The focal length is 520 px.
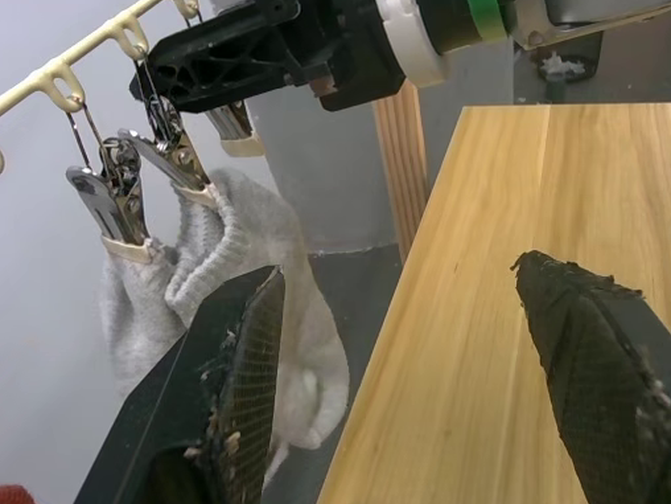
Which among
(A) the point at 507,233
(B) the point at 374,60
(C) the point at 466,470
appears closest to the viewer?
(B) the point at 374,60

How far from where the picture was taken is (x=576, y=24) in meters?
0.147

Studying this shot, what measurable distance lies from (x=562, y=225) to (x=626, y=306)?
1.228 ft

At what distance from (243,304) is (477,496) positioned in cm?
27.4

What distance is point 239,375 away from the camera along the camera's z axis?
0.227ft

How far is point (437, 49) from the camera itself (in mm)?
148

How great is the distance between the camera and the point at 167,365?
0.072m

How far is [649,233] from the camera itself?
39.1cm

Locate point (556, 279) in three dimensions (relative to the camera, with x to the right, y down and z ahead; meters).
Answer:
(0.037, 0.005, 0.086)

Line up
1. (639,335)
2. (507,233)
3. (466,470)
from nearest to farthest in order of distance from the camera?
(639,335) → (466,470) → (507,233)

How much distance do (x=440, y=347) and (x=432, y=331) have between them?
0.61 inches

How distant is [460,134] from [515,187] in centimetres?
11.0

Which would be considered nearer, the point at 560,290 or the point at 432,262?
the point at 560,290

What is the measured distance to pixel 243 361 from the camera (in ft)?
0.231

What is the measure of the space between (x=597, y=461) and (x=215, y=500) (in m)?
0.053

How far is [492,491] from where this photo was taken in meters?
0.297

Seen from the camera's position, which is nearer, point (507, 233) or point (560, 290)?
point (560, 290)

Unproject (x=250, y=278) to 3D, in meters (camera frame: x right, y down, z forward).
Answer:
(-0.015, 0.005, 0.092)

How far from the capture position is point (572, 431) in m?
0.081

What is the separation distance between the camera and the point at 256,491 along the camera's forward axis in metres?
0.081

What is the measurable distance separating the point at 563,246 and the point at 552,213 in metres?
0.038

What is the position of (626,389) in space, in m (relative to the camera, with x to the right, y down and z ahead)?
(0.037, 0.017, 0.064)
